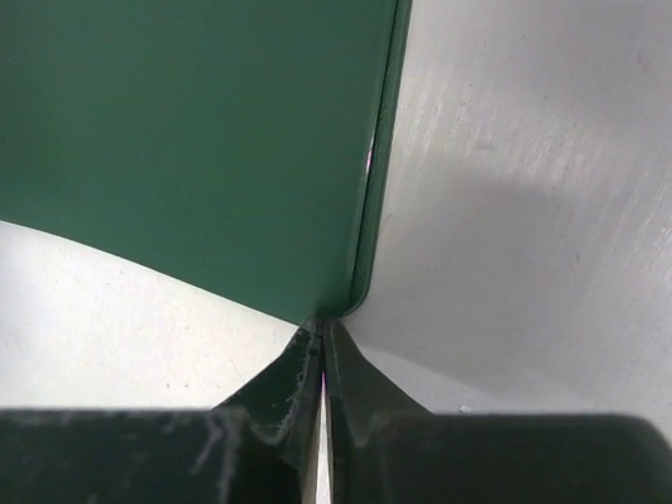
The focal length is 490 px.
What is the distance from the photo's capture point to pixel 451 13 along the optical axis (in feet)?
0.39

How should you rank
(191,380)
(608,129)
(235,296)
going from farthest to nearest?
(191,380)
(235,296)
(608,129)

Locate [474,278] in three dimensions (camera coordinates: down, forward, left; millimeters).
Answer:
(7, 127, -36)

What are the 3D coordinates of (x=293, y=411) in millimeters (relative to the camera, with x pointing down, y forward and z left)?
(26, 78, 7)

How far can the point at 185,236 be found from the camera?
173 millimetres

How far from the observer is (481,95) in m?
0.12

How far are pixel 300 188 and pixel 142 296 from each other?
9.0 centimetres

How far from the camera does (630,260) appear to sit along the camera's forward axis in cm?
10.9

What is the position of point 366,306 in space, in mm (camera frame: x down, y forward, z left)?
(16, 144, -9)

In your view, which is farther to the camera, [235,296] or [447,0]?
[235,296]

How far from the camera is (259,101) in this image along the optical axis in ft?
0.48

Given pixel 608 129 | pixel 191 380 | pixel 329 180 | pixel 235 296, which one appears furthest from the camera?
pixel 191 380

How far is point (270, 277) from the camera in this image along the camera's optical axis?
0.515 feet

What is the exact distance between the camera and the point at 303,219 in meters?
0.15

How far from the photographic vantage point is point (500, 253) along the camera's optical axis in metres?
0.12

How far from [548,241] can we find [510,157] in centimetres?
2.2

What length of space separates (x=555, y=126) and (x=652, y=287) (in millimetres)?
41

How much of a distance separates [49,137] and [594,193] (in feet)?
0.65

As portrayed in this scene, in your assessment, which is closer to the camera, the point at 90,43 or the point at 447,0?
the point at 447,0

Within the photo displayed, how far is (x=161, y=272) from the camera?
18.4 cm

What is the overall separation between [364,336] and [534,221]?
0.06 metres

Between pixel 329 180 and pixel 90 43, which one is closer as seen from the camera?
pixel 329 180
